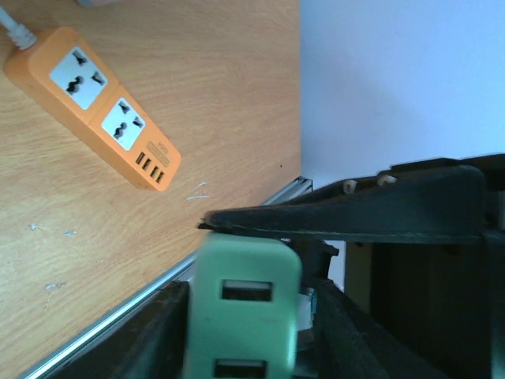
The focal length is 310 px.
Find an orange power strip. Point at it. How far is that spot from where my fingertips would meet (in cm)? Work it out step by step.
Where the fingertips would meet: at (252, 296), depth ≈ 9.5 cm
Orange power strip: at (60, 73), depth ≈ 21.6 cm
Forward = object depth - fingertip depth = 21.6 - 9.5 = 12.1 cm
Right of the fingertips ≈ -13.4 cm
Down from the fingertips ≈ -11.4 cm
Distance = sqrt(forward^2 + right^2 + down^2) = sqrt(12.1^2 + (-13.4)^2 + (-11.4)^2) = 21.4 cm
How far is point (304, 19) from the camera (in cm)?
67.0
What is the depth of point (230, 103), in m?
0.453
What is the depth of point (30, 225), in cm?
23.7
